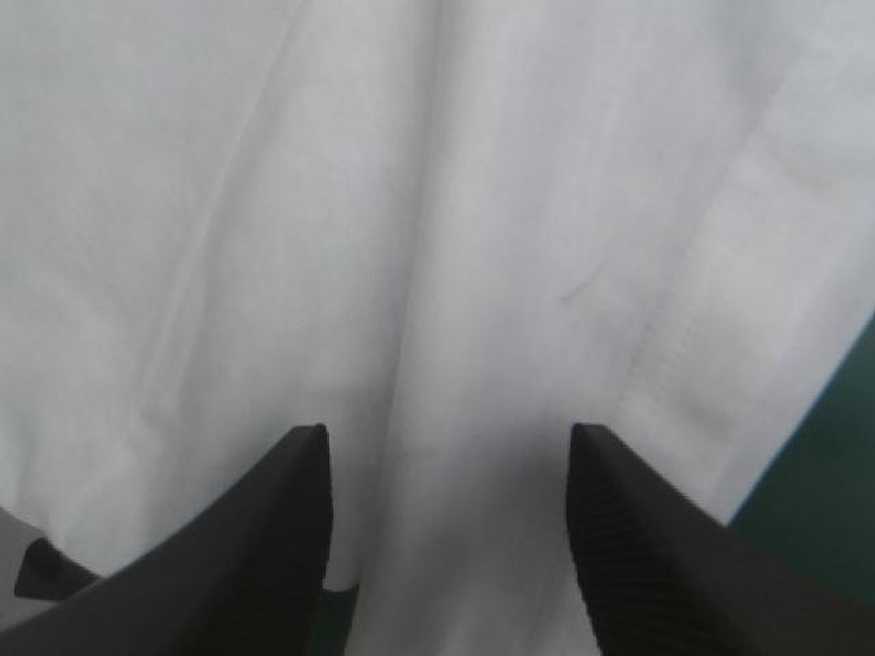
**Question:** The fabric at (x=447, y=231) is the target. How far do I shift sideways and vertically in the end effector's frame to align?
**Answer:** right: 0.1 cm; up: 3.9 cm

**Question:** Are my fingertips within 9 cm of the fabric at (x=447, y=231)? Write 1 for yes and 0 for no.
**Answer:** 1

